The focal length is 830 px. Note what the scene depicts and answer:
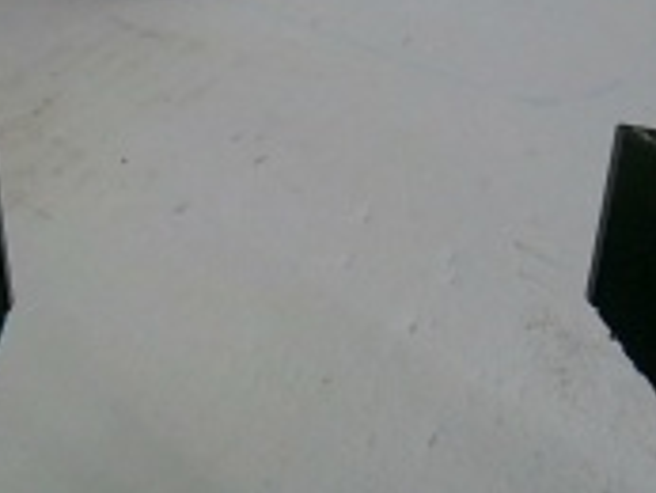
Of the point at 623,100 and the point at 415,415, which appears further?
the point at 623,100

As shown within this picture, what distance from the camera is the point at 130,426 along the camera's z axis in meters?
0.192

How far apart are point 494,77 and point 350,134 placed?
6.0 cm

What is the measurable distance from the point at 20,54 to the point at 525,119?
0.625 ft

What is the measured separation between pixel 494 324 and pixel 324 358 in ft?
0.146

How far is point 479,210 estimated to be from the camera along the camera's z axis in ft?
0.810

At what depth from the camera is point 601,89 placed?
11.43 inches

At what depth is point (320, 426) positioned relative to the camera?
194 millimetres

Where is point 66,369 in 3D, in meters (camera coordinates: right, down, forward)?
(-0.067, 0.031, 0.204)

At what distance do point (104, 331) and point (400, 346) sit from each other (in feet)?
0.251

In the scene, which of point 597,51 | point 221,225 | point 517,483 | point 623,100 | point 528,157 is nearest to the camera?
point 517,483

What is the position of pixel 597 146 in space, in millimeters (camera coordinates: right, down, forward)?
(83, -32, 268)

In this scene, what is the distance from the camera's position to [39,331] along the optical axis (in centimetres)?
21.2

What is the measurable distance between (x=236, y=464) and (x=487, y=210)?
108 millimetres

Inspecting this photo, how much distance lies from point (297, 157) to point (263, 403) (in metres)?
0.094

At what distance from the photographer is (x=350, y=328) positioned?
21.4 centimetres

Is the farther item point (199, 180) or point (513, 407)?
point (199, 180)

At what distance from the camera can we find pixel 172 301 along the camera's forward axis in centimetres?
22.0

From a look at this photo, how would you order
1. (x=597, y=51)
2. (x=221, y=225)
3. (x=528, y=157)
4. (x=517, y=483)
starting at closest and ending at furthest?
(x=517, y=483) < (x=221, y=225) < (x=528, y=157) < (x=597, y=51)

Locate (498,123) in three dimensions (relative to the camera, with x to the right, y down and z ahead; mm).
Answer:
(55, -41, 277)

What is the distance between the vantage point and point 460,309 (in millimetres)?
220

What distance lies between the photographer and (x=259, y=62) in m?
0.305
